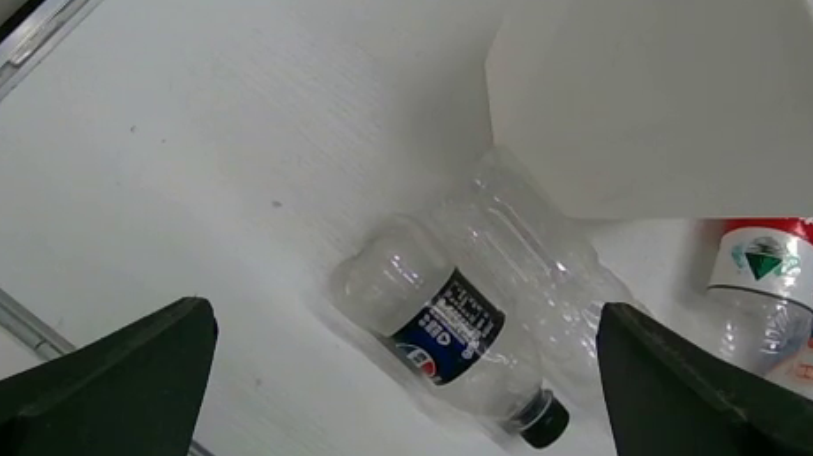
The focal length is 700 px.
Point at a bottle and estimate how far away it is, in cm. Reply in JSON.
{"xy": [402, 288], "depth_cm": 36.6}
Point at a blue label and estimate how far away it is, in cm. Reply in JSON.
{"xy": [458, 327], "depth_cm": 36.7}
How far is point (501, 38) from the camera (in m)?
0.402
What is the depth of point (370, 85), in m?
0.430
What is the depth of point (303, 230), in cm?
41.3
